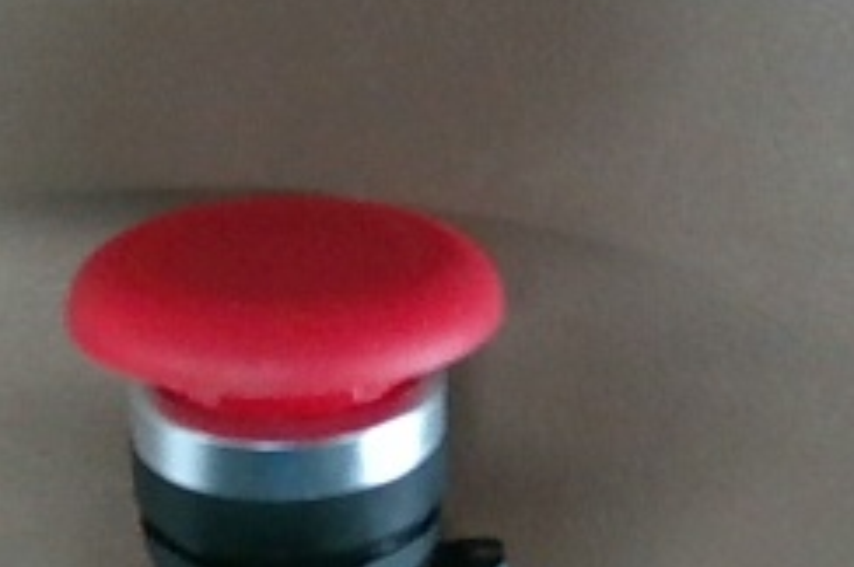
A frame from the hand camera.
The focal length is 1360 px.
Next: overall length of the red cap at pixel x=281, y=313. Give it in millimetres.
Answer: 38 mm
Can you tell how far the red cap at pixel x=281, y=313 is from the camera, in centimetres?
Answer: 11.6 cm
